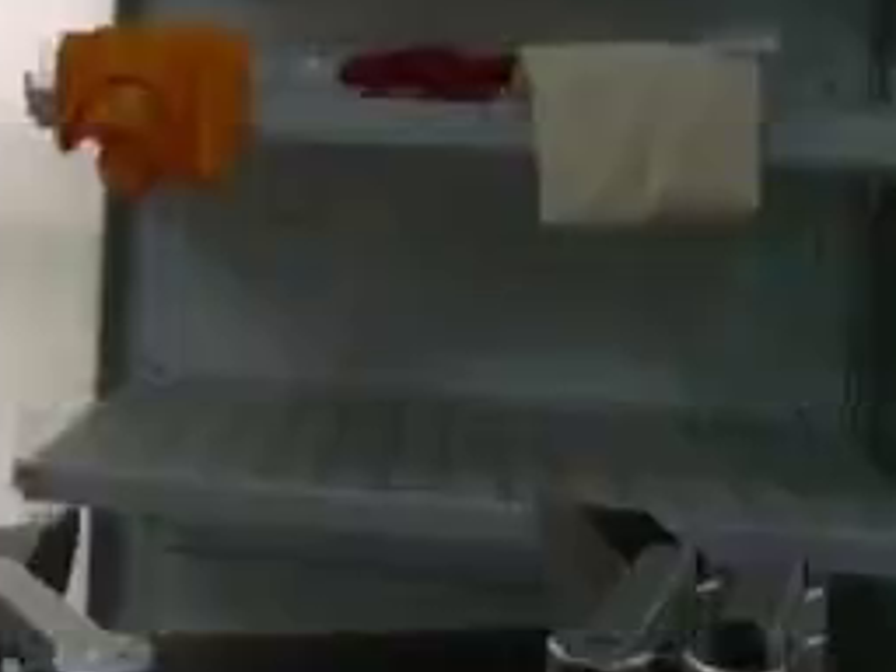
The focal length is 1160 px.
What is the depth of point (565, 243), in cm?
140.8
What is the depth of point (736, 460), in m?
1.231
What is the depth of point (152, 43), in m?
1.068
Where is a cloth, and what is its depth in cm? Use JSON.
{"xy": [645, 106], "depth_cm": 101.6}
